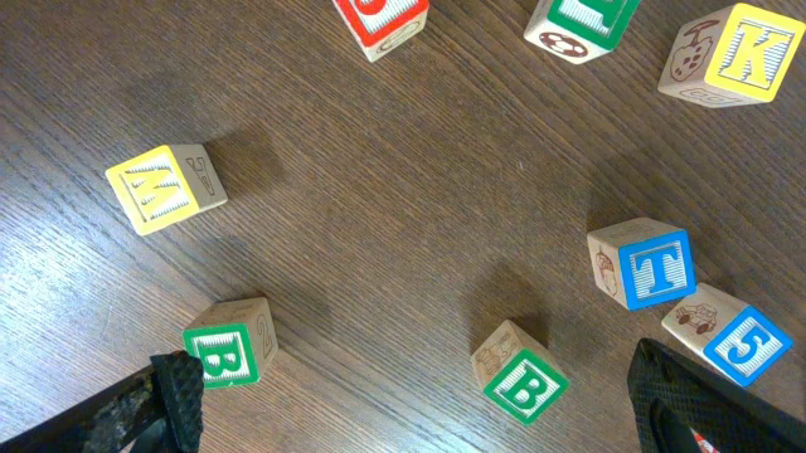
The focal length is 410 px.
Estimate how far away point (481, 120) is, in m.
0.193
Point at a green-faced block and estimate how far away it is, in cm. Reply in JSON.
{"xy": [524, 383], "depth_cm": 18.6}
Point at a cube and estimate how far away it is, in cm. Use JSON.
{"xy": [166, 184], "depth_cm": 16.8}
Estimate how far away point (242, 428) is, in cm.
22.5
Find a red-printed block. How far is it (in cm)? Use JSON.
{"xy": [384, 20], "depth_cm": 15.5}
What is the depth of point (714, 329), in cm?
18.5
